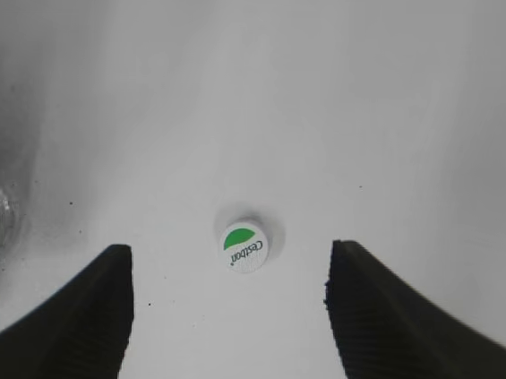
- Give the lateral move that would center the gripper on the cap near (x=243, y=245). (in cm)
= 0.9 to the right
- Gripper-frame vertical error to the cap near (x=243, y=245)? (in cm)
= 7.6 down
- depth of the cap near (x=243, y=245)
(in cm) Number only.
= 27.6
